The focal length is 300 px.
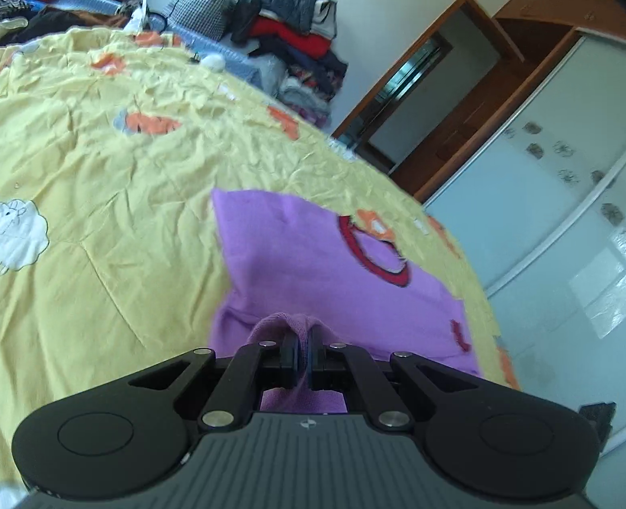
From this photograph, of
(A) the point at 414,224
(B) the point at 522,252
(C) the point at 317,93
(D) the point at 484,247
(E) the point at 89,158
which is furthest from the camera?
(C) the point at 317,93

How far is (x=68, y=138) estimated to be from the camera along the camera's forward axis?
0.690 ft

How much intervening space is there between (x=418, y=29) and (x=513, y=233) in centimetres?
195.3

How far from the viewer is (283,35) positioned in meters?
1.53

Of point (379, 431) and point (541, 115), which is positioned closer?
point (379, 431)

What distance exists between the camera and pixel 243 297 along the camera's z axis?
0.24 metres

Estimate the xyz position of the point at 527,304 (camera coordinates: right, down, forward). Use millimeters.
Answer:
(771, 172, 862)

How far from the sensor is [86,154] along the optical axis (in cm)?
22.1

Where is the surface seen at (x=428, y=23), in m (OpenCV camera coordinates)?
(0.971, -1.936, 1.804)

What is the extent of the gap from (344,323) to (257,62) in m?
1.88

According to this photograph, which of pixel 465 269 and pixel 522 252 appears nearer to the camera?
pixel 465 269

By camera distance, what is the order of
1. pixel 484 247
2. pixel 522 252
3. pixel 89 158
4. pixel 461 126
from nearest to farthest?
pixel 89 158
pixel 522 252
pixel 484 247
pixel 461 126

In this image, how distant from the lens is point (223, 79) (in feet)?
1.96

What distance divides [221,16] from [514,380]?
2134 millimetres

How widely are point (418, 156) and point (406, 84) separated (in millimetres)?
1842

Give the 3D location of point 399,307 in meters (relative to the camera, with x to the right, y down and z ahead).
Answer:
(0.121, 0.073, 0.402)

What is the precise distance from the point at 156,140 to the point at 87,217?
6.13 inches

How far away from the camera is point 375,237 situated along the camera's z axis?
50.6cm

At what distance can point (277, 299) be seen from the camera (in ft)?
0.86

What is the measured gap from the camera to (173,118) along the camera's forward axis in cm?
35.5

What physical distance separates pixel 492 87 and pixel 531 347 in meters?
2.48

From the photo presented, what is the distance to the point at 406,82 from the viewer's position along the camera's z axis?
3.65 metres

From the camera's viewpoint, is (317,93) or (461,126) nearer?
(317,93)
